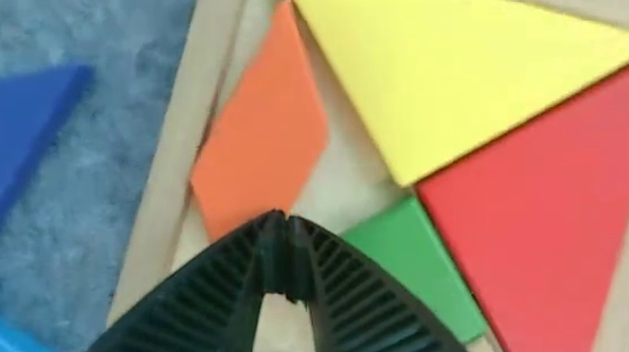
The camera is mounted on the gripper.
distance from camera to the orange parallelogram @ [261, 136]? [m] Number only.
0.125

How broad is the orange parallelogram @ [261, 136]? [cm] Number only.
2.6

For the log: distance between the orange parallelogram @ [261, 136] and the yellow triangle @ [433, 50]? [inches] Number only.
1.8

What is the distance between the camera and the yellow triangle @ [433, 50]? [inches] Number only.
4.8

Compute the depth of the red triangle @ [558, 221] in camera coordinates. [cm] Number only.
12.0

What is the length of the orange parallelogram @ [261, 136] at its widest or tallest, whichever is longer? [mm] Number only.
50

